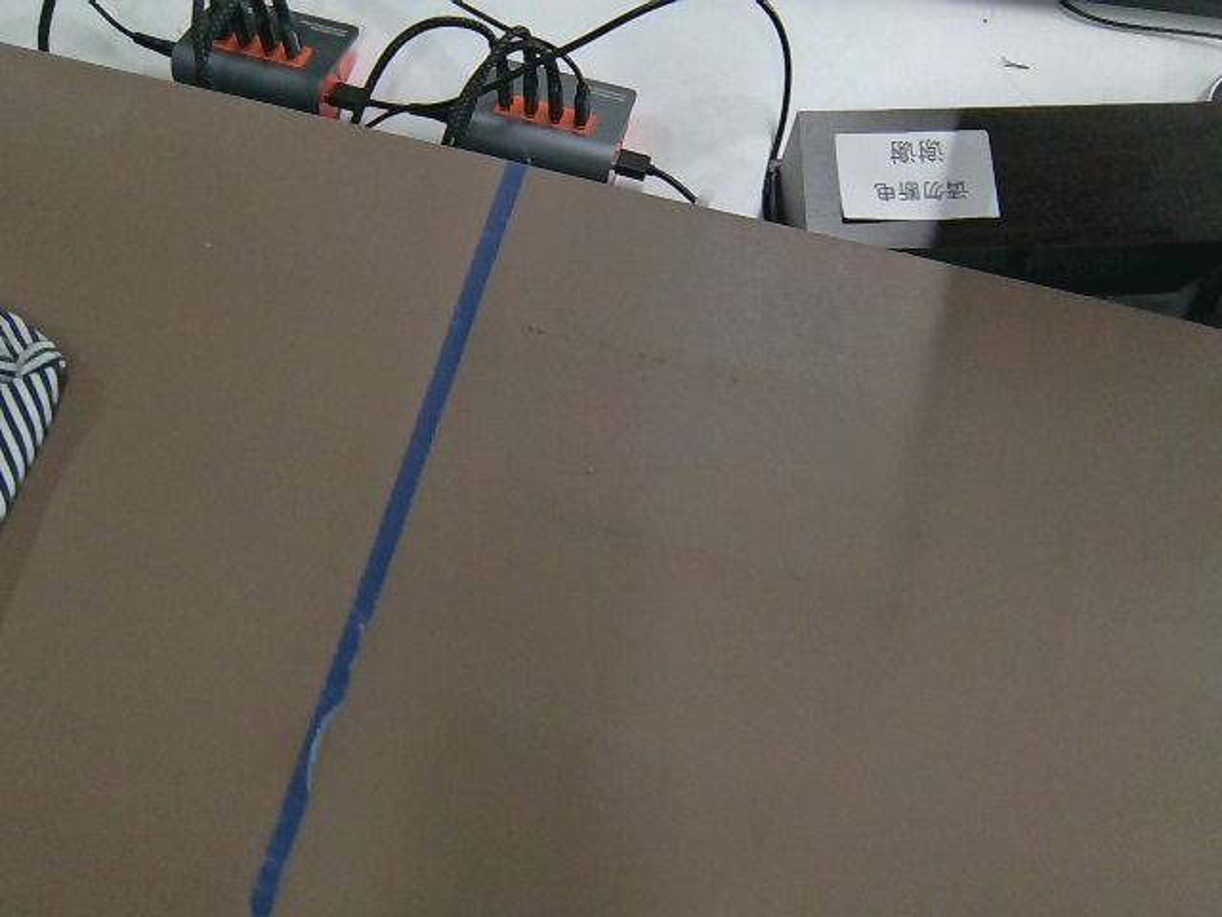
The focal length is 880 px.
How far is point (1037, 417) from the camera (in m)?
0.40
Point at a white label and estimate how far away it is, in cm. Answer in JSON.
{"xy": [923, 172], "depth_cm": 45.0}
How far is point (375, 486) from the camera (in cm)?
38.8
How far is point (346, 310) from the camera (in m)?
0.41
